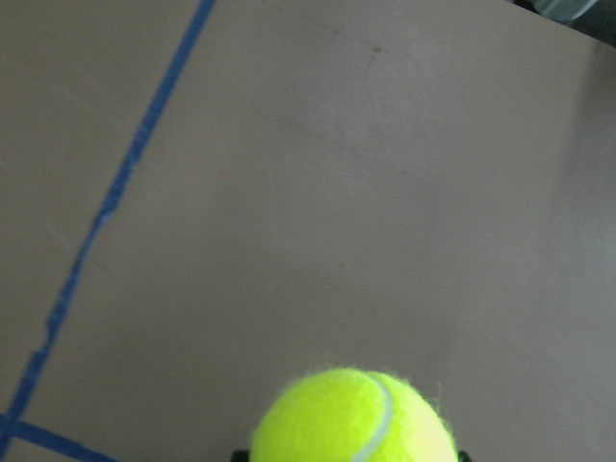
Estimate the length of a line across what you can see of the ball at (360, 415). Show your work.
Physical span: about 6.3 cm
Edges: (265, 415), (437, 415)
Apparent span = 437 - 265 = 172 px
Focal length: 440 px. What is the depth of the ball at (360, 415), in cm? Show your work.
Depth = focal length * physical span / apparent span = 440 * 6.3 / 172 = 16.1 cm
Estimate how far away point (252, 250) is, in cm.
30.6
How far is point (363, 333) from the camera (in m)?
0.302
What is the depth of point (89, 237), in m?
0.301
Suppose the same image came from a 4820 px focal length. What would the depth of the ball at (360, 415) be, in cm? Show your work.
Depth = focal length * physical span / apparent span = 4820 * 6.3 / 172 = 176.5 cm
